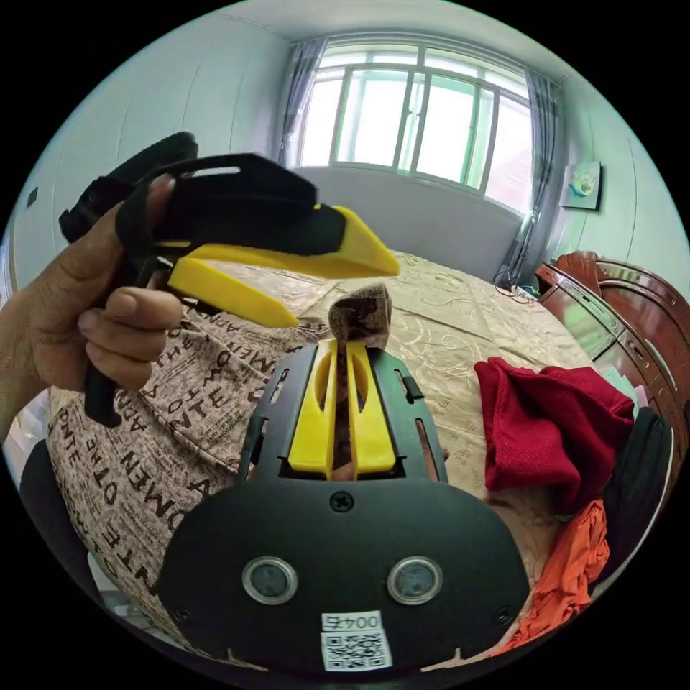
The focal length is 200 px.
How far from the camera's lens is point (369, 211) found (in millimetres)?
1863

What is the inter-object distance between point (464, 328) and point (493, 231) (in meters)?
1.87

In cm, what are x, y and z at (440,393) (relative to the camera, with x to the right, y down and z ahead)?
(22.0, 9.8, 42.4)

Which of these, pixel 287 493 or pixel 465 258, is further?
pixel 465 258

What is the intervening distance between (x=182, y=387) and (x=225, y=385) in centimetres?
10.2

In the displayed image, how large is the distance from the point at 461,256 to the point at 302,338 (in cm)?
212.6

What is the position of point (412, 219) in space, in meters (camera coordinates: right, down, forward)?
(0.710, -1.377, 1.775)

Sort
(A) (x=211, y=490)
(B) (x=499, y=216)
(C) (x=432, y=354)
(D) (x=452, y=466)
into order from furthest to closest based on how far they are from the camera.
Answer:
(B) (x=499, y=216) → (C) (x=432, y=354) → (D) (x=452, y=466) → (A) (x=211, y=490)

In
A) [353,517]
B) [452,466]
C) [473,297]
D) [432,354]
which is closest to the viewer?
[353,517]

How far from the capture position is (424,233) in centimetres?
181.2

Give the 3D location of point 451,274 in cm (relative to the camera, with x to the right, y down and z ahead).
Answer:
(73.2, -52.1, 120.9)

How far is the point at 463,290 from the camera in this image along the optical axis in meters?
1.03

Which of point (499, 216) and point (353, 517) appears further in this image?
point (499, 216)

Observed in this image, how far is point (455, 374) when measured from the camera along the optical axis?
18.80 inches

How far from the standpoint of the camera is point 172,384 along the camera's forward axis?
31.8 cm

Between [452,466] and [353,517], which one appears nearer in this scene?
[353,517]

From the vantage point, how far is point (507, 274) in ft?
5.25

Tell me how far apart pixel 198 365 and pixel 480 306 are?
1.16 m

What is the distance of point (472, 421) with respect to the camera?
14.69 inches

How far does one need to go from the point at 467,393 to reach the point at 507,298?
1.18 meters

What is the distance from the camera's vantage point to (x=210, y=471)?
0.23 meters

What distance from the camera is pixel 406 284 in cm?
89.5

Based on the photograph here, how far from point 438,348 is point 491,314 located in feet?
1.82
